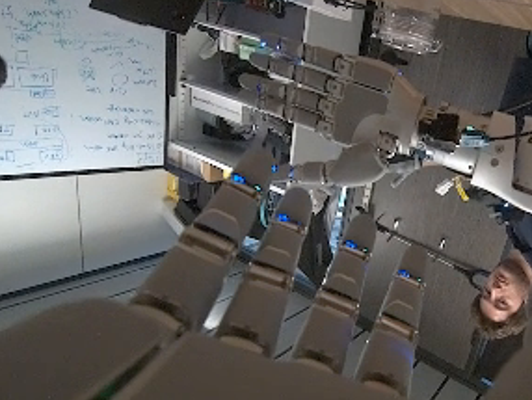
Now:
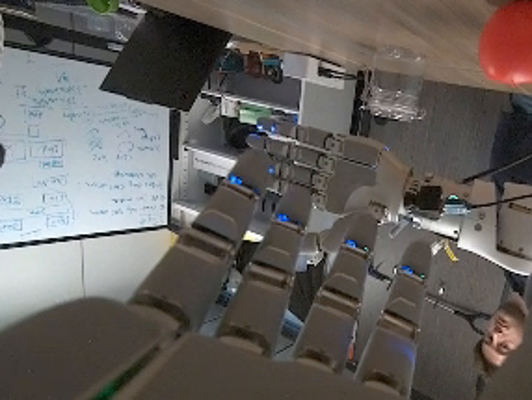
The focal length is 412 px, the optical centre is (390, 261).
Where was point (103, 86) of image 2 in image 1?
[93, 4]
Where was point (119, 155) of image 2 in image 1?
[113, 88]
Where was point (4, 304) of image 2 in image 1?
[0, 238]
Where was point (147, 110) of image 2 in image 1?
[142, 40]
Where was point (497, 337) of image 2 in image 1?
[495, 292]
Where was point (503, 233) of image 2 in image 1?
[520, 170]
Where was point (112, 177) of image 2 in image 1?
[107, 111]
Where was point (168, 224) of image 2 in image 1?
[165, 164]
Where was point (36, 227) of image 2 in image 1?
[29, 160]
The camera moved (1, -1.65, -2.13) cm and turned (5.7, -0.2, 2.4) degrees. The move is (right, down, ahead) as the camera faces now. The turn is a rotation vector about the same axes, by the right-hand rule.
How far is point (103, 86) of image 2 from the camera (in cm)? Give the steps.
In image 1: (93, 4)
Lens distortion: small, but non-square pixels can throw off triangulation
Depth by eye: about 92.7 cm
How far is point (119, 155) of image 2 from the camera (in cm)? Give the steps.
In image 1: (113, 88)
Lens distortion: small, but non-square pixels can throw off triangulation
Depth by eye: about 206.4 cm
